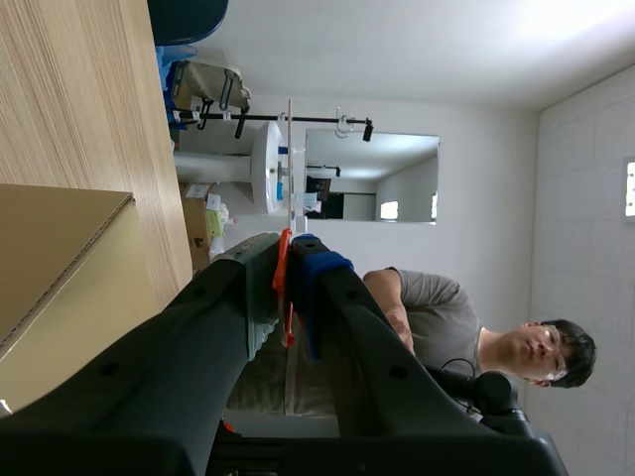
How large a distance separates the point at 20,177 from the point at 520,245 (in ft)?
8.551

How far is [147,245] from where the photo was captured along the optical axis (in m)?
0.445

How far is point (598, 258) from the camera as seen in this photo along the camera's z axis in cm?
188.4

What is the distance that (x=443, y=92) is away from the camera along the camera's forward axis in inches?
86.66

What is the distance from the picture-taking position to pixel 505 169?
2395 millimetres

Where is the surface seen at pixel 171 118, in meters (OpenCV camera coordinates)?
(-0.684, -0.526, 1.732)

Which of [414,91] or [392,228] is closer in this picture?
[414,91]

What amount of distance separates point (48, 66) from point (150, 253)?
0.783ft

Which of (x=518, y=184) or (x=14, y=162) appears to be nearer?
(x=14, y=162)

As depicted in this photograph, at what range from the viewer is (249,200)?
7.523 ft

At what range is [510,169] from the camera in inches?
94.27

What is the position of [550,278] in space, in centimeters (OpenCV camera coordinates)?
(131.9, 24.8, 223.7)

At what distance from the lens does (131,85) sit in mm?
388

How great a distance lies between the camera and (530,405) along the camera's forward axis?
238.5 centimetres

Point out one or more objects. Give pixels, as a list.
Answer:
- thin orange strip [281,294]

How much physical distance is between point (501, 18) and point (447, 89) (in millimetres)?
695

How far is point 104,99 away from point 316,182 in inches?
89.82

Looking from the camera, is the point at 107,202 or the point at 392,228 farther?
the point at 392,228
